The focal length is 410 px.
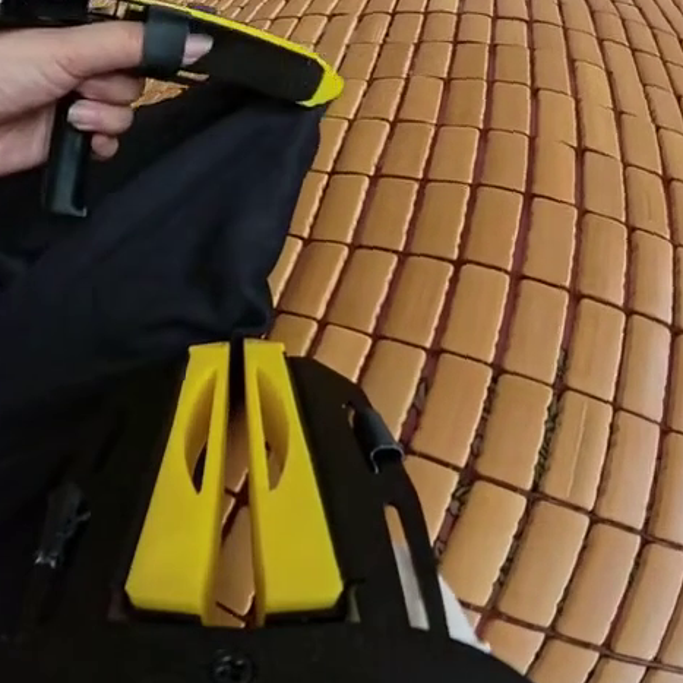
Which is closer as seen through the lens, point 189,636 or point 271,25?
point 189,636

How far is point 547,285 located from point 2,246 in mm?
366

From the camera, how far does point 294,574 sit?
62 millimetres

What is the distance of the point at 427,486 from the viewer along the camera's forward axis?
14.7 centimetres

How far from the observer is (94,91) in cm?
14.7

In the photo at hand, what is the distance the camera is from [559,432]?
145 mm

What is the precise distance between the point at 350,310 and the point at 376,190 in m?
0.07

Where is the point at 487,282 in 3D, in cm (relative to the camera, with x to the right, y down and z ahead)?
(6.2, -2.4, 17.3)

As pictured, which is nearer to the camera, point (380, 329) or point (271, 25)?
point (380, 329)

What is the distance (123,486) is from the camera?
0.07 m

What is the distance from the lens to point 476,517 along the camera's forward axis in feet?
0.46

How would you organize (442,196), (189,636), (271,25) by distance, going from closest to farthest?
(189,636) → (442,196) → (271,25)

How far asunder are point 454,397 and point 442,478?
0.101ft

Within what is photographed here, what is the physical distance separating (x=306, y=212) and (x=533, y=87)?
6.27 inches

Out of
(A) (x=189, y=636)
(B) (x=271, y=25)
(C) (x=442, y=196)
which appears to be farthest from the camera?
(B) (x=271, y=25)

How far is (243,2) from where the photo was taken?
324 millimetres

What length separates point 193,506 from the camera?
0.07 m

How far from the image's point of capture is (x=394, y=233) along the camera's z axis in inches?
7.53

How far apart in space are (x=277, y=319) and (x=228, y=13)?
0.35 meters

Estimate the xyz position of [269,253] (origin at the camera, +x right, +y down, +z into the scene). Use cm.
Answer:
(-3.4, -4.3, 19.6)

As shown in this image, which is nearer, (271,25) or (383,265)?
(383,265)

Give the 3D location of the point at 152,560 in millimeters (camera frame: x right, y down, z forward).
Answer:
(-30, 37, 58)

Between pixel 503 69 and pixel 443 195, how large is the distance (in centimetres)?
11.4
